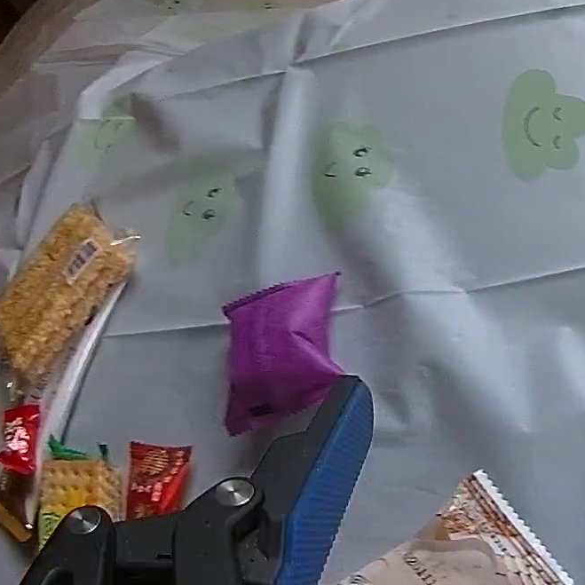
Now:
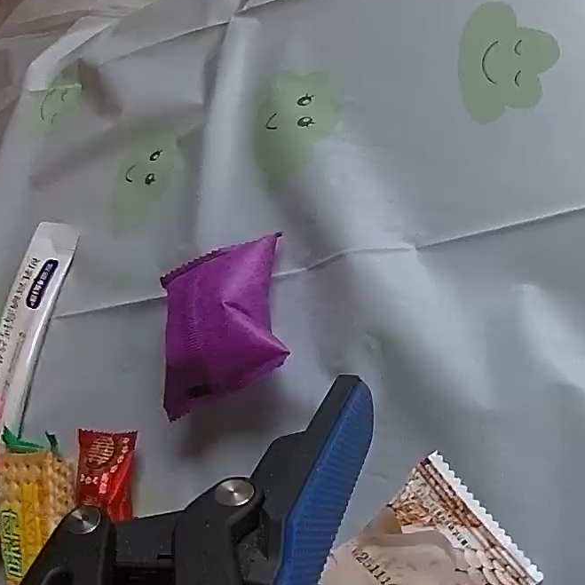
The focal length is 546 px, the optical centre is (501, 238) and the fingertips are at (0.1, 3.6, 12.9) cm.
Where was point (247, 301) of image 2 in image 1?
[311, 331]
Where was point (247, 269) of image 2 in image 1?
[310, 302]
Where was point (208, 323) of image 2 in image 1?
[274, 349]
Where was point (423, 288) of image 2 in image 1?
[473, 325]
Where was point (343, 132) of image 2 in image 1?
[398, 183]
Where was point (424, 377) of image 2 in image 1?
[472, 404]
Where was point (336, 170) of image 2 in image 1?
[392, 218]
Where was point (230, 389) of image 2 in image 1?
[292, 409]
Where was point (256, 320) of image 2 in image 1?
[319, 348]
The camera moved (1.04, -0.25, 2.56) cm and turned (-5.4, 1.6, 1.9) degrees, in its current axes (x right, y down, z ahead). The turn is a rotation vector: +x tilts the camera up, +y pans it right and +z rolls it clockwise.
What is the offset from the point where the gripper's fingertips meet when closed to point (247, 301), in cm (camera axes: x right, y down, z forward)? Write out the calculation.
In image 1: (311, 331)
Lens distortion: too large to triangulate
Depth by eye ≈ 17.5 cm
Right of the camera ≈ -8.9 cm
Down from the camera ≈ 2.2 cm
Offset = (right, down, depth) − fingertips = (-8.9, 2.2, 17.5) − (0.1, 3.6, 12.9) = (-9.0, -1.4, 4.6) cm
Would closing now pinch that exact spot? no
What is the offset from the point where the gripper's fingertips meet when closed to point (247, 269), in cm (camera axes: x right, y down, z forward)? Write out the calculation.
In image 1: (310, 302)
Lens distortion: too large to triangulate
Depth by eye ≈ 18.3 cm
Right of the camera ≈ -9.2 cm
Down from the camera ≈ 1.1 cm
Offset = (right, down, depth) − fingertips = (-9.2, 1.1, 18.3) − (0.1, 3.6, 12.9) = (-9.3, -2.5, 5.4) cm
Would closing now pinch that exact spot? no
